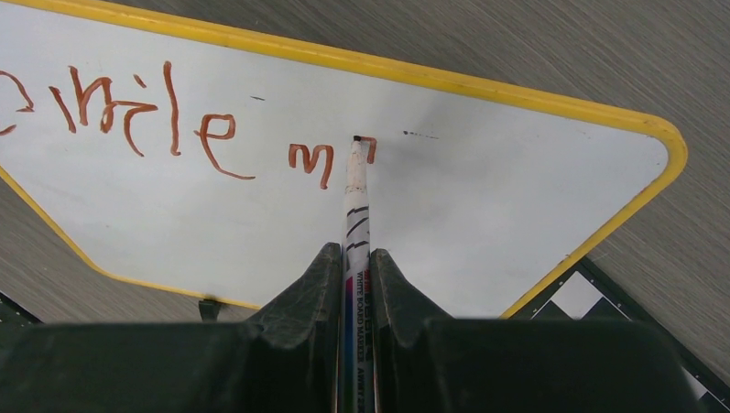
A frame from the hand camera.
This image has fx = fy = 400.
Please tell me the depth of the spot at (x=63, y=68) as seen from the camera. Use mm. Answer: 167 mm
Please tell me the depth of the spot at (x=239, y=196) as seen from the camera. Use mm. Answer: 225 mm
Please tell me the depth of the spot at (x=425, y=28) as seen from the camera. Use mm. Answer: 364 mm
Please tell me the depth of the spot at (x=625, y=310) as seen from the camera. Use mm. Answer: 370 mm
